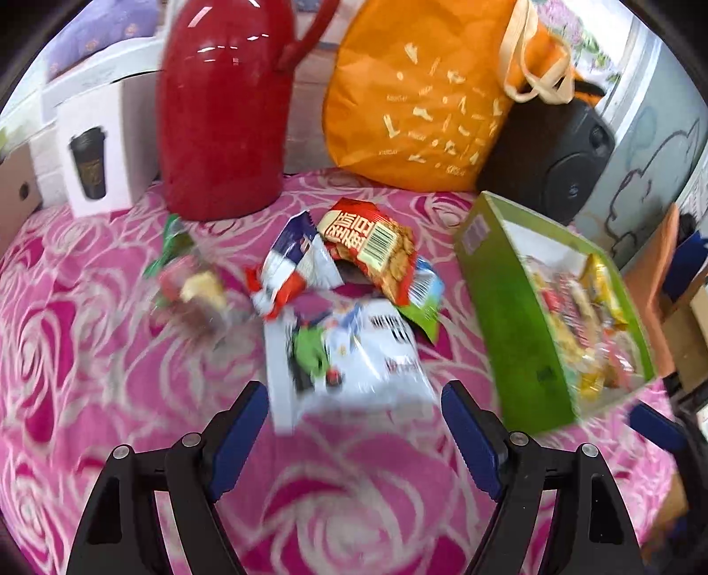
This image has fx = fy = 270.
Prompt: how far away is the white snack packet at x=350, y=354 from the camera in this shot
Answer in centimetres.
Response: approximately 14.3 cm

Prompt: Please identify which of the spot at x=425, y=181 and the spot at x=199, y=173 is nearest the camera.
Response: the spot at x=199, y=173

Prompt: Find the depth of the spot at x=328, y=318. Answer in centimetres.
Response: approximately 15.4 cm

